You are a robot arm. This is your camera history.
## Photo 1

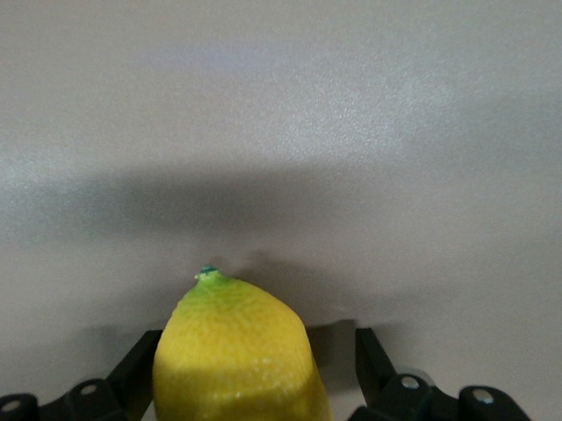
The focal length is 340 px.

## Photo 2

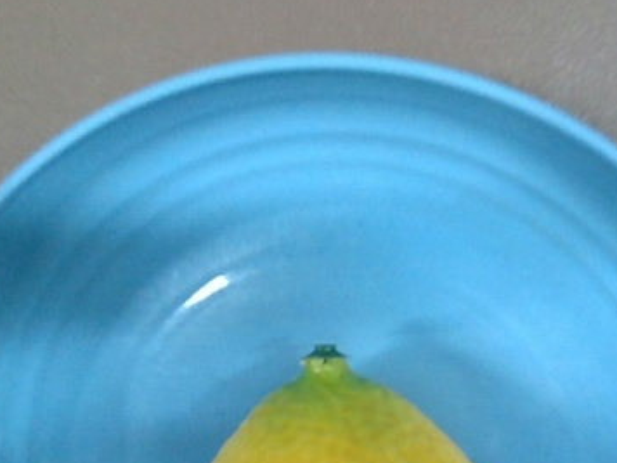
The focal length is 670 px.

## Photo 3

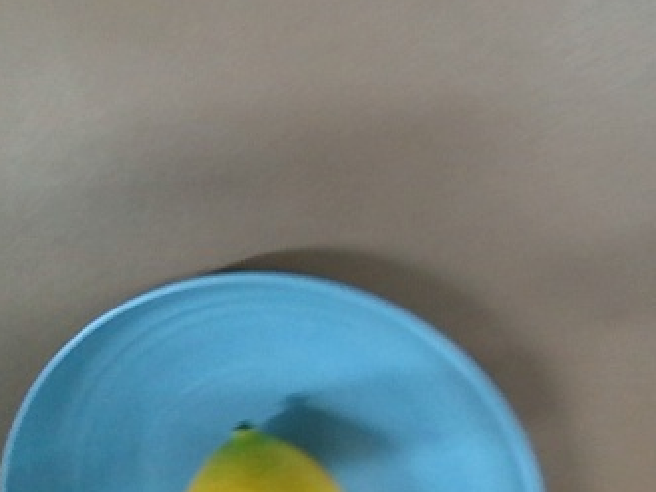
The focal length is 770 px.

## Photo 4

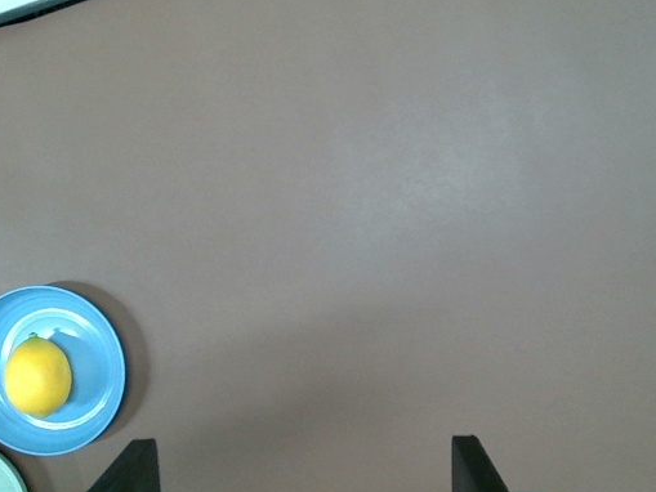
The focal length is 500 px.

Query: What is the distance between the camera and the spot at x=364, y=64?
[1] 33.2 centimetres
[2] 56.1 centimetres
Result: 2
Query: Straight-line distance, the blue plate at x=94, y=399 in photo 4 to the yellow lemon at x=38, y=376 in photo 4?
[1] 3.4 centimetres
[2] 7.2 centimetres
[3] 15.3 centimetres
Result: 2
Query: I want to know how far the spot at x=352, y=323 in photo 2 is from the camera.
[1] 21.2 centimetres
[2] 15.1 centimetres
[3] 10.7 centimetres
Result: 2
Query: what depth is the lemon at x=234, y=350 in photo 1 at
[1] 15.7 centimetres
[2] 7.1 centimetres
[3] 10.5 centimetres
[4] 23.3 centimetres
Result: 3
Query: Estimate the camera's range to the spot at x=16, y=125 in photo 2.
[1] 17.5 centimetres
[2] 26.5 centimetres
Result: 1
